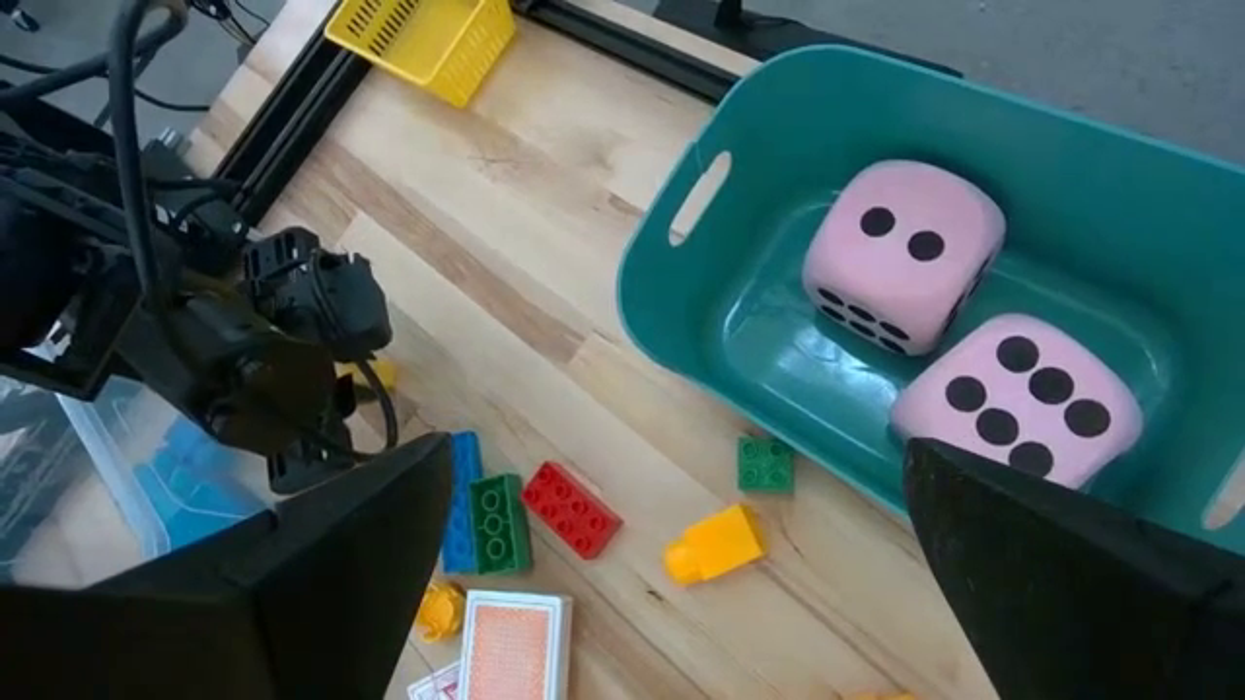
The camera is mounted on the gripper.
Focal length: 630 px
Query: To widen the gap between the small yellow block near 438,619 and the larger yellow block near 720,543, which way in the picture should the small yellow block near 438,619 be slid, right or left?
Result: Left.
Query: Would a coin placed midway between the small yellow block near 438,619 and the larger yellow block near 720,543 be on the left of the larger yellow block near 720,543 in the photo?
Result: Yes.
